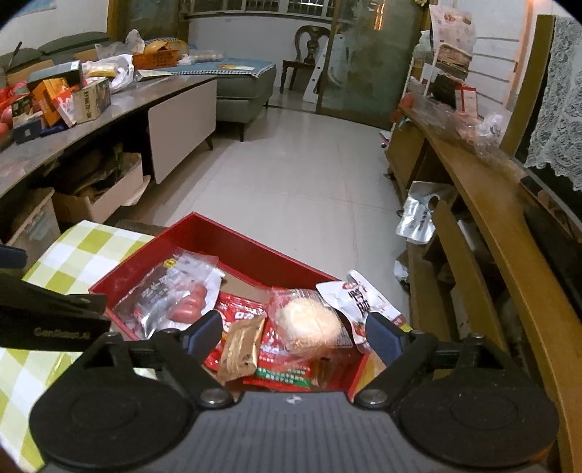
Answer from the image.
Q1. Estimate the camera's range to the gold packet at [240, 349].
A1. Roughly 24.8 cm

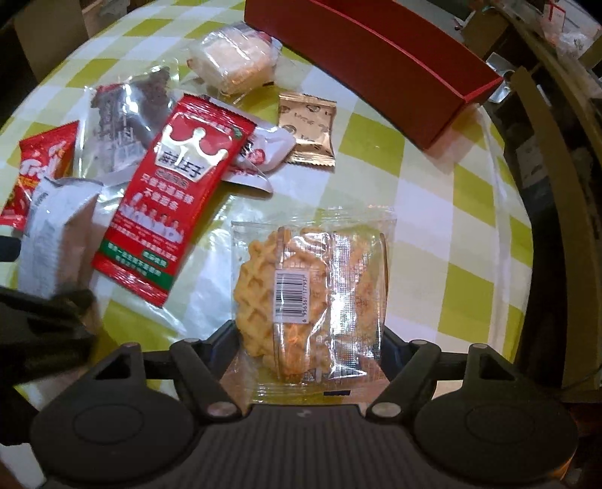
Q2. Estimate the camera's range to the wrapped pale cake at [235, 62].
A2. Roughly 17.0 cm

